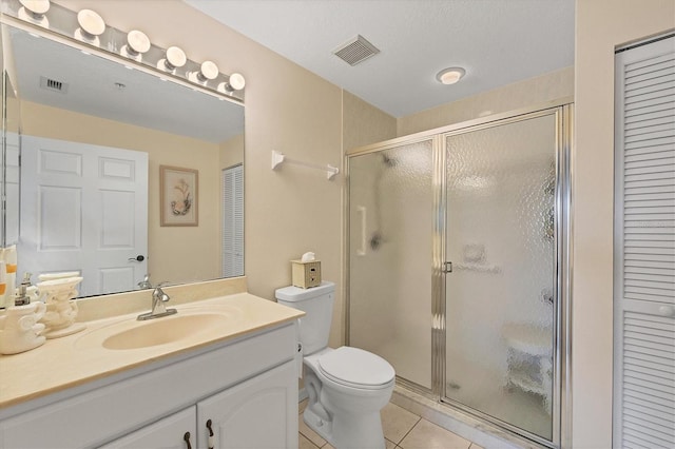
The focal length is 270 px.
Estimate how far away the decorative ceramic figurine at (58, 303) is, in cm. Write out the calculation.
Endpoints: (61, 278), (61, 337)
Real span ≈ 20.8 cm
Apparent span = 337 − 278 = 59 px
Distance from the camera = focal length × real span / apparent span = 270 × 20.8 / 59 = 95.2 cm
